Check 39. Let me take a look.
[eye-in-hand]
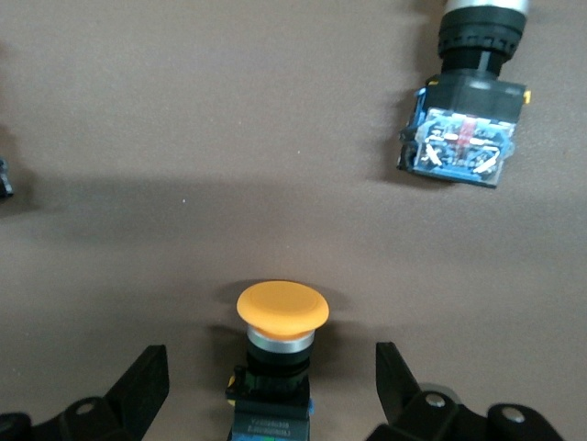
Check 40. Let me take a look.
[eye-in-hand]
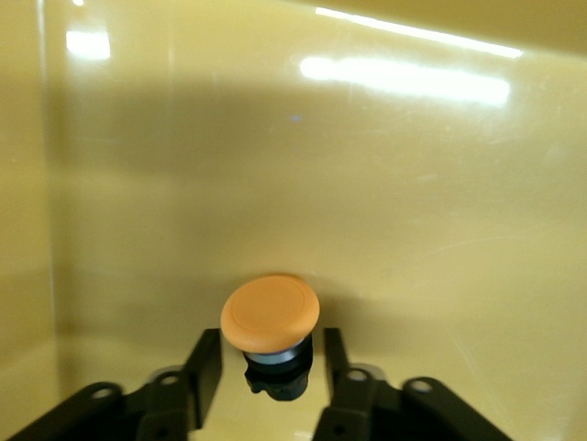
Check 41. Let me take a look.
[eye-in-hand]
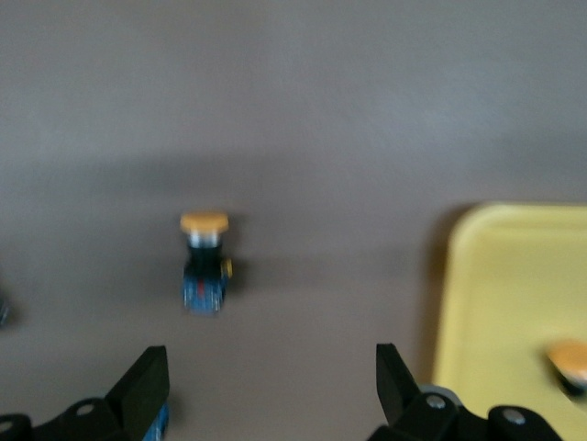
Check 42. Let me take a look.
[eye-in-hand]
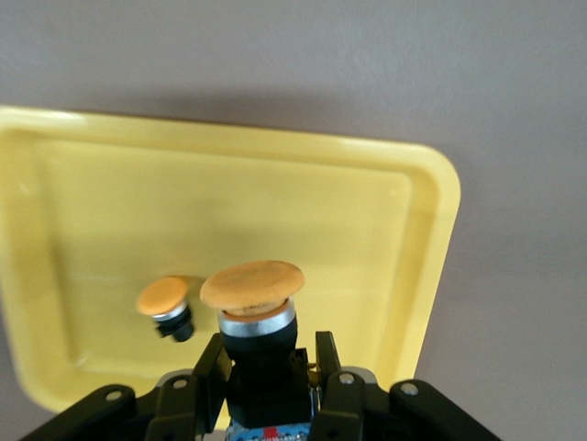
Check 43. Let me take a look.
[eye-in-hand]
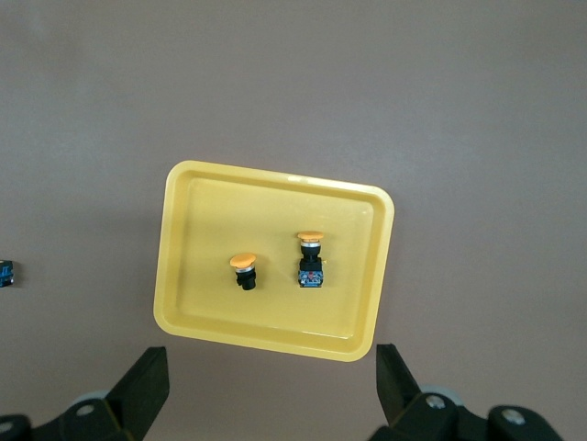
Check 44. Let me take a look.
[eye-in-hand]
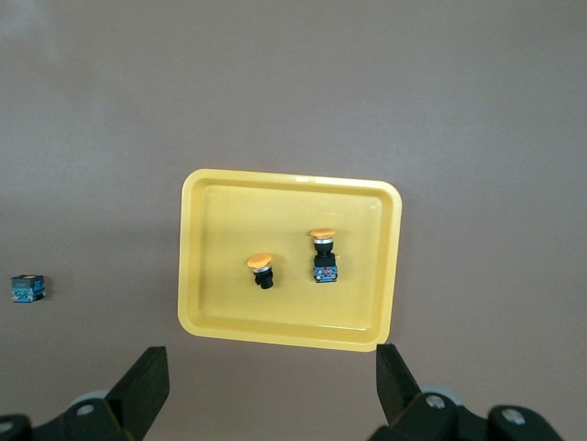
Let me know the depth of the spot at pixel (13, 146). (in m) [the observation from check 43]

Depth: 0.550 meters.

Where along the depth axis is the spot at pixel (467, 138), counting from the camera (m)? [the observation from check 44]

Looks like 0.533 meters.

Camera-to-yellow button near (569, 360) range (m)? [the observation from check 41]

Roughly 0.306 meters from the viewpoint.

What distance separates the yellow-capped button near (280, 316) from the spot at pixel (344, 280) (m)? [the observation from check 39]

I get 0.041 meters.

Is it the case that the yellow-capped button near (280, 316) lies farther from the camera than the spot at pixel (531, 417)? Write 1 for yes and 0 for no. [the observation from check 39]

1

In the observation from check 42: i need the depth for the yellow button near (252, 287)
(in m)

Roughly 0.130 meters from the viewpoint.

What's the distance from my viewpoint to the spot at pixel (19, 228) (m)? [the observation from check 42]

The depth is 0.267 meters.

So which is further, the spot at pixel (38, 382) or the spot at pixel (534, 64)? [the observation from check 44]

I'd go with the spot at pixel (38, 382).

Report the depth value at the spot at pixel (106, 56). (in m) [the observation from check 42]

0.240 meters, roughly.

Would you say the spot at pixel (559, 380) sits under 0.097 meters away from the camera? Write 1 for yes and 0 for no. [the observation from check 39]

0

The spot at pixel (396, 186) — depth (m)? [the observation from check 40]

Maybe 0.141 meters.

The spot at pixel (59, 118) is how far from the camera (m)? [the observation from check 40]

Looks like 0.138 meters.

